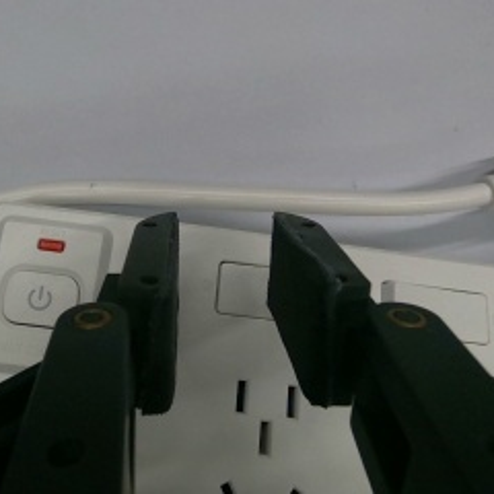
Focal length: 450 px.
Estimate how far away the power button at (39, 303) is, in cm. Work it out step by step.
Actual span: about 1.3 cm
Edge pixels: (37, 326), (43, 273)
Span in pixels = sqrt((43 - 37)^2 + (326 - 273)^2) = 53 px
Distance from the camera = focal length * actual span / span in pixels = 450 * 1.3 / 53 = 11.0 cm
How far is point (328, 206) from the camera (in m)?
0.131
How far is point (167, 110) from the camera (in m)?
0.155
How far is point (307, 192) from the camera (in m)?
0.132
